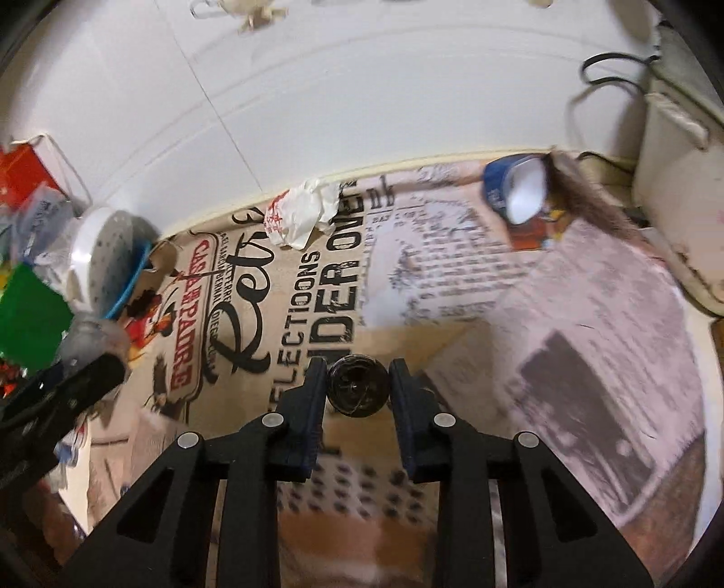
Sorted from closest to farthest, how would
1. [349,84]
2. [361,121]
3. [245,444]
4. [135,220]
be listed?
[245,444]
[349,84]
[361,121]
[135,220]

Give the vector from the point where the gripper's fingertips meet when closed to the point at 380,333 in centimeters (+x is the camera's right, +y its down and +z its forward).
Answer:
(2.1, -0.8, 9.7)

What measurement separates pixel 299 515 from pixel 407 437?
0.519ft

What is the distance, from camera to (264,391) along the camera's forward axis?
226 mm

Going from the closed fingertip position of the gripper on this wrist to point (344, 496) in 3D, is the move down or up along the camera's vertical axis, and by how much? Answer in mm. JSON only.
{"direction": "down", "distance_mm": 104}

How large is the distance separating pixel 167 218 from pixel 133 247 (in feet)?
0.28

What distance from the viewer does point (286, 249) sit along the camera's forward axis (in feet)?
1.05

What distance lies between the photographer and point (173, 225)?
0.42 m

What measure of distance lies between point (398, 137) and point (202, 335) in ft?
1.09

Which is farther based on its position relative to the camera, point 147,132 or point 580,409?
point 147,132

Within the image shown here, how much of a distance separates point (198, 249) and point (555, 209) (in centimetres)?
49.5

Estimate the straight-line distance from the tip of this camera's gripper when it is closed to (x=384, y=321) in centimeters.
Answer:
10.7

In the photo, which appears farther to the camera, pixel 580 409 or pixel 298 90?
pixel 298 90

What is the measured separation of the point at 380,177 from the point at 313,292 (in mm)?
166

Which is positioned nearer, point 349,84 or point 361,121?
point 349,84

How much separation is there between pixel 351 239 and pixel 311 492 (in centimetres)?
24.6

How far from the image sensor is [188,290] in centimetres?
33.7

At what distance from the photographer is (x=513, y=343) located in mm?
188

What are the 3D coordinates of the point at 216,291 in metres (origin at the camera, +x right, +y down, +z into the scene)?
(-0.170, -0.009, 0.315)

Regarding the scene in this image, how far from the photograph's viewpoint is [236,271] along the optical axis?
325mm

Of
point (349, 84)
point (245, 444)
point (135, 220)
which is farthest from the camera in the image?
point (135, 220)

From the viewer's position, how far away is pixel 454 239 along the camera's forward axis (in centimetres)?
25.9

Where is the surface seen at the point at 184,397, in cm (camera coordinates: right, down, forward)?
(-18.1, 10.5, 24.3)

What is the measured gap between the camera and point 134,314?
13.54 inches

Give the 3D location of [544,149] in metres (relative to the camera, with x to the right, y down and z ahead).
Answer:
(0.246, -0.193, 0.257)

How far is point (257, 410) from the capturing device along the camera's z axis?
0.22m

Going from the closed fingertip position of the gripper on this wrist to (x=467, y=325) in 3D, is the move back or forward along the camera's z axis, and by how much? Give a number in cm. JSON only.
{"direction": "forward", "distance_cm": 7.9}
